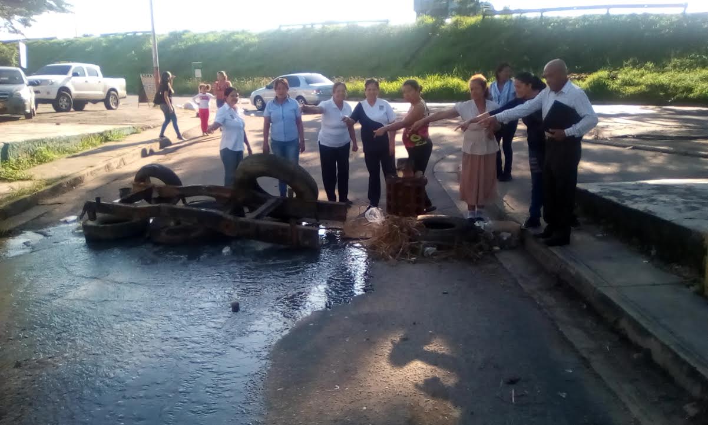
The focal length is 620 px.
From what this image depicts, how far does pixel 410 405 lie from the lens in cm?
370

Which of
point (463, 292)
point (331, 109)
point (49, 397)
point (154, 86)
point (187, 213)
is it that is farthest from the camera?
point (154, 86)

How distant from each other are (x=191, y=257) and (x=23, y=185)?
5016 millimetres

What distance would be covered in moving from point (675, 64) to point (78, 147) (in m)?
32.6

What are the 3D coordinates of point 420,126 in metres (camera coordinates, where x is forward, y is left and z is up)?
(7.25, -0.77, 1.01)

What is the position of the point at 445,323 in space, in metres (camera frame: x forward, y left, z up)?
(4.91, -0.72, -0.88)

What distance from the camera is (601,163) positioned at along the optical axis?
11.3 metres

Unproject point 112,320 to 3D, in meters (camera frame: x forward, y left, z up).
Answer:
(5.05, 1.97, -0.88)

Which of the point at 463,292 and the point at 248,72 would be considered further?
the point at 248,72

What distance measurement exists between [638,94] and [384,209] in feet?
77.5

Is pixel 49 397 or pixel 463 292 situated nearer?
pixel 49 397

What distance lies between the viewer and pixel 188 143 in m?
16.2

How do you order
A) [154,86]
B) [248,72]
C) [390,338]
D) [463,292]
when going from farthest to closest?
[248,72] → [154,86] → [463,292] → [390,338]

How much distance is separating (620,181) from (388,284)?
485 centimetres

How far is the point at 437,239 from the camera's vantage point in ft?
22.1

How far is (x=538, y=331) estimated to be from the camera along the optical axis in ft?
15.6

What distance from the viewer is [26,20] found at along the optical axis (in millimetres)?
15766

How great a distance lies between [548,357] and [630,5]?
47.2 meters

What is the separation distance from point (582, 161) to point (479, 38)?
123 feet

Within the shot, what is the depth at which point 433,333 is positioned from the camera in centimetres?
471

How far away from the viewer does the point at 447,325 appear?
488 centimetres

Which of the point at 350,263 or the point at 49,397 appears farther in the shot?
the point at 350,263

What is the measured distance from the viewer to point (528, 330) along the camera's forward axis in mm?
4770
